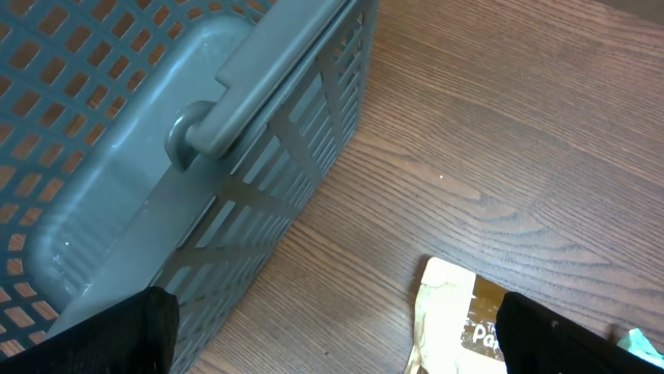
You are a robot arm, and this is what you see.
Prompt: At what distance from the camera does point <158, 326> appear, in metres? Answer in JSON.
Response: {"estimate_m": 0.089}

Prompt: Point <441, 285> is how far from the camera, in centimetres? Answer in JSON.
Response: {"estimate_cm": 30.5}

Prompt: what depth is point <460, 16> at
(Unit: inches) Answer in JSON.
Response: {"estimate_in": 15.4}

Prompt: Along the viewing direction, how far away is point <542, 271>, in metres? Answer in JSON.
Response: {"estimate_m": 0.326}

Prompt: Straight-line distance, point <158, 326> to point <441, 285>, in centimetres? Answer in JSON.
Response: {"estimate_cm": 26.5}

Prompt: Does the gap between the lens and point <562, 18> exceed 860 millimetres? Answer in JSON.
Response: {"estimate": false}

